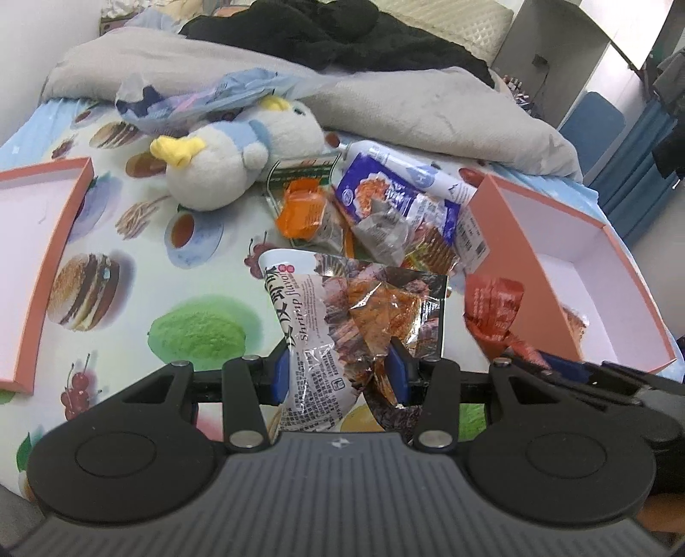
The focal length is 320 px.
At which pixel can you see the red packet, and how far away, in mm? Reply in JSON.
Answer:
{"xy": [492, 304], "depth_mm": 250}

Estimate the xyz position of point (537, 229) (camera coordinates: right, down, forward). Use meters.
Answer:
(0.333, -0.068, 0.470)

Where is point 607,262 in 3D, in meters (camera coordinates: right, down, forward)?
(0.509, -0.014, 0.457)

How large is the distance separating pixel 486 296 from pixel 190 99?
397 millimetres

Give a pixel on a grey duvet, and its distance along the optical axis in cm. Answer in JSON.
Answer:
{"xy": [385, 103], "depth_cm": 54.3}

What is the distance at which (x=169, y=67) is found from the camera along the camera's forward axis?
45.0cm

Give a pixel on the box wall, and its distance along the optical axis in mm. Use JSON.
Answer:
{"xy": [505, 240], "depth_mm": 345}

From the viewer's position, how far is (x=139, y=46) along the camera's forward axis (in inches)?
18.27

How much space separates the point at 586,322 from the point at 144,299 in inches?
25.25

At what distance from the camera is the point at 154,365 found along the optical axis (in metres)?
0.237

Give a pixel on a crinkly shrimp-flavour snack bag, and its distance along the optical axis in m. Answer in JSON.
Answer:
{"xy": [342, 308], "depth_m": 0.158}

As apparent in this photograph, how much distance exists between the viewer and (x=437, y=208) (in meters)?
0.441

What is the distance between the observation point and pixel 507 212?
13.53 inches

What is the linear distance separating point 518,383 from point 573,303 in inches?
20.66

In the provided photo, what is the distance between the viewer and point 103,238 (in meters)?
0.295

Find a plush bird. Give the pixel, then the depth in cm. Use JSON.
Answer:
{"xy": [231, 163], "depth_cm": 30.9}

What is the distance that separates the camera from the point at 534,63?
5.151 feet

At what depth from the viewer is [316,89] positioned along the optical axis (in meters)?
0.491

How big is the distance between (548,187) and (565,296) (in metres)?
0.427

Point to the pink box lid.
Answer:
(55, 240)

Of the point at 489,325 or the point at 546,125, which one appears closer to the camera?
the point at 489,325

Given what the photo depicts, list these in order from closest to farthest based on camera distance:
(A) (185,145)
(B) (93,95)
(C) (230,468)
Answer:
1. (C) (230,468)
2. (A) (185,145)
3. (B) (93,95)

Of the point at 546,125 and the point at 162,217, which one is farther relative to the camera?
the point at 546,125
